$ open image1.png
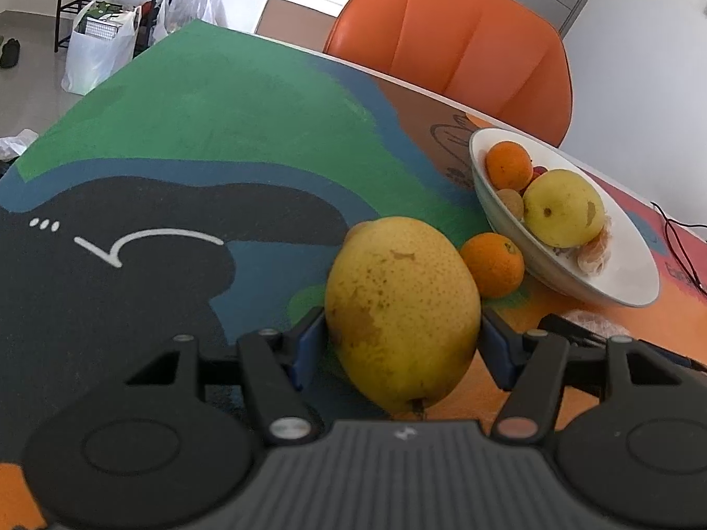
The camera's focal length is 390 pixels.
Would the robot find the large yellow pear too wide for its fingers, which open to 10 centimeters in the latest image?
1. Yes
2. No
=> 2
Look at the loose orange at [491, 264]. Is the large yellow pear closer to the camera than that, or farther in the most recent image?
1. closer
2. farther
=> 1
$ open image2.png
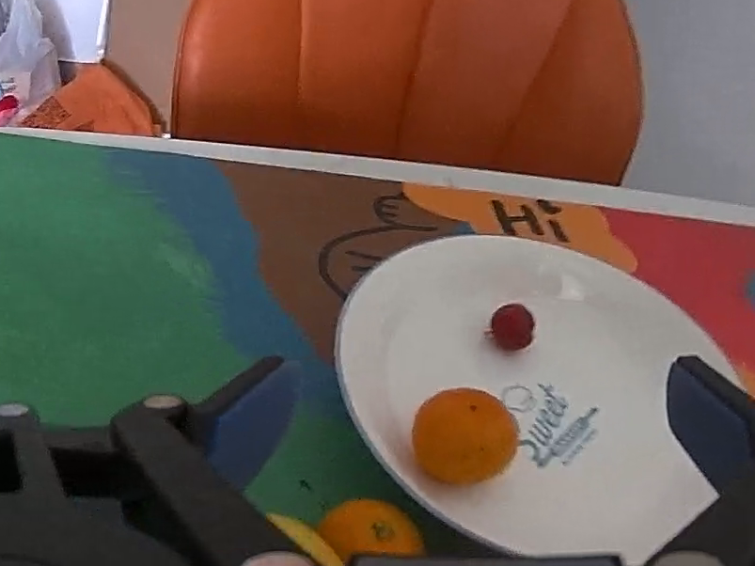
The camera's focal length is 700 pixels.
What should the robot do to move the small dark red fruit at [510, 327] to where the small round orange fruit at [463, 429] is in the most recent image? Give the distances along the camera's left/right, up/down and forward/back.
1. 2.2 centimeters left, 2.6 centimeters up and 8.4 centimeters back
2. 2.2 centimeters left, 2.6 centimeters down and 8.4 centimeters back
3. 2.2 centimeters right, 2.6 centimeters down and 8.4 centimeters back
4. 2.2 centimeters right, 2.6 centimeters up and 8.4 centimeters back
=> 2
